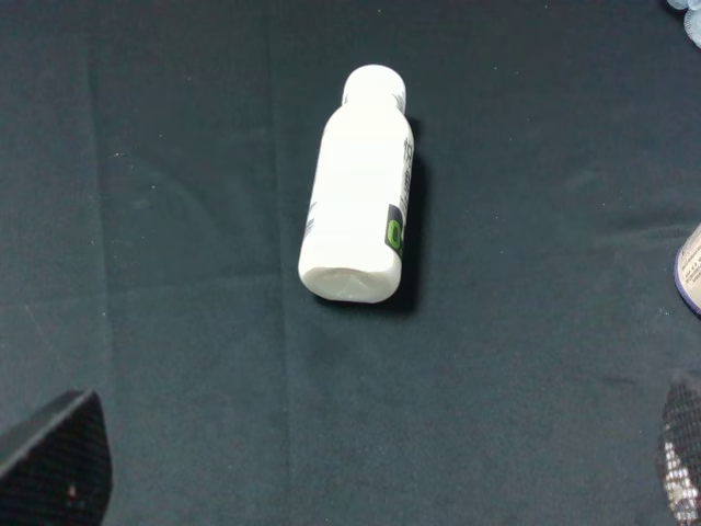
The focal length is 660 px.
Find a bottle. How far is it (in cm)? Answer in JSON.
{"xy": [352, 252], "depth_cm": 35.6}
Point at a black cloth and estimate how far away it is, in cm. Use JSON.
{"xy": [490, 397], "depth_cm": 36.1}
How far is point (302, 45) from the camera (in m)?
0.504
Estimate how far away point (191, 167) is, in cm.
44.6
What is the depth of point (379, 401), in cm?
36.1
